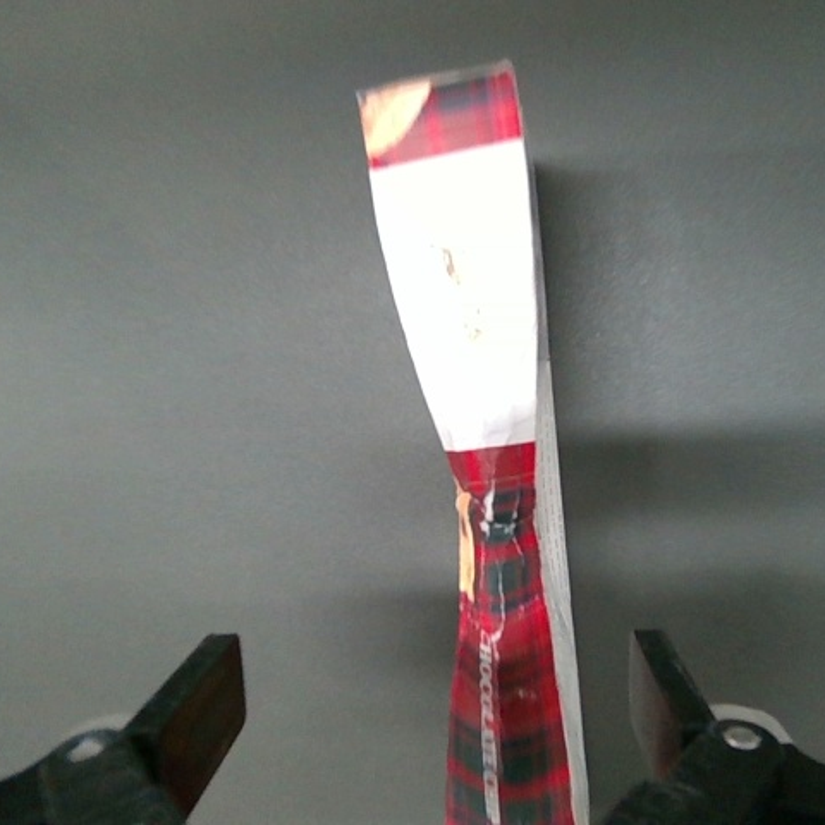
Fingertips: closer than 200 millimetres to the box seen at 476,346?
Yes
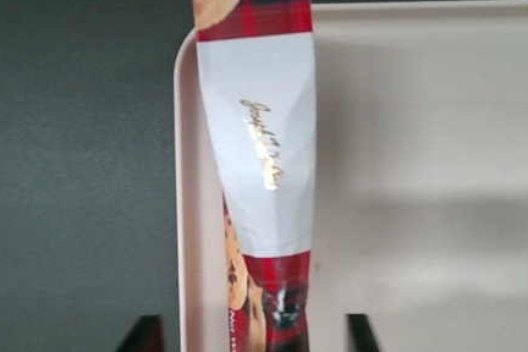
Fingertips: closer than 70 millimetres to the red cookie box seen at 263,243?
Yes
